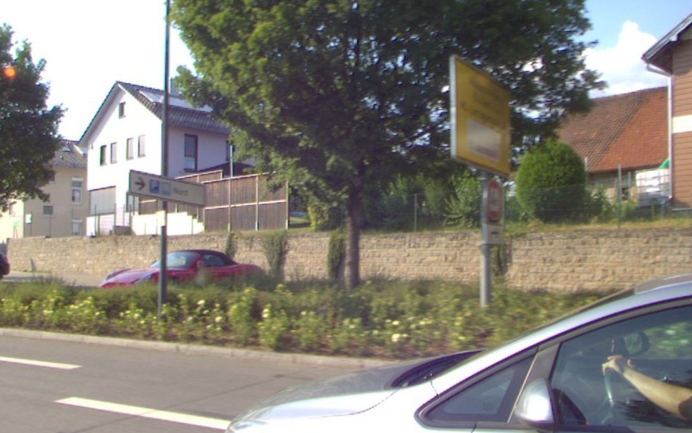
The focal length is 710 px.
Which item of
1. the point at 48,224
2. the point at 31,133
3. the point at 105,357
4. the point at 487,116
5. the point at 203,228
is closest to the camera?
the point at 105,357

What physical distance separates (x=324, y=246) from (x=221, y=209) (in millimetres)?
9998

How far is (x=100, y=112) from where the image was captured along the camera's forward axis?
48410 mm

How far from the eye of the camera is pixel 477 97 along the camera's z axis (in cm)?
1054

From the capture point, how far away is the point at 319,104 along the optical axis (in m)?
11.0

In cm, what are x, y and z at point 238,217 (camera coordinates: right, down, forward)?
(-511, 9, 3344)

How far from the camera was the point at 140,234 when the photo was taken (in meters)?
36.2

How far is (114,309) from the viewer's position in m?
12.6

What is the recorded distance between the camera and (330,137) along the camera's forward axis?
11468 mm

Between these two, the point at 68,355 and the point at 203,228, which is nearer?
the point at 68,355

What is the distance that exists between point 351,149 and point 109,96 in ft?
133

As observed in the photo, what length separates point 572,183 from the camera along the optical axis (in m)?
21.1

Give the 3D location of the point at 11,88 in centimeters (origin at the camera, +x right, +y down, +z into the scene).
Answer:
(-856, -316, 1780)

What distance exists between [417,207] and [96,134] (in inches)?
1279

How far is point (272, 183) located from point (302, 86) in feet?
55.9

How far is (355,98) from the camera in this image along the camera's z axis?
11234mm

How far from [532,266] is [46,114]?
13.7 metres

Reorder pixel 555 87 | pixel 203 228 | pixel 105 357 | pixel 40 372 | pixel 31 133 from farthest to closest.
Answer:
pixel 203 228
pixel 31 133
pixel 555 87
pixel 105 357
pixel 40 372

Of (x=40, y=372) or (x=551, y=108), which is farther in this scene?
(x=551, y=108)

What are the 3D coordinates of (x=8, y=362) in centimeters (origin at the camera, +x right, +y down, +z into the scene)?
(-459, 190, 931)

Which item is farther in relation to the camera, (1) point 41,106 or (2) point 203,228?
(2) point 203,228

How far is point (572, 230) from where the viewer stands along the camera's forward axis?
66.4 feet

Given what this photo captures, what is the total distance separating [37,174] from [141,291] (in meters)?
8.32
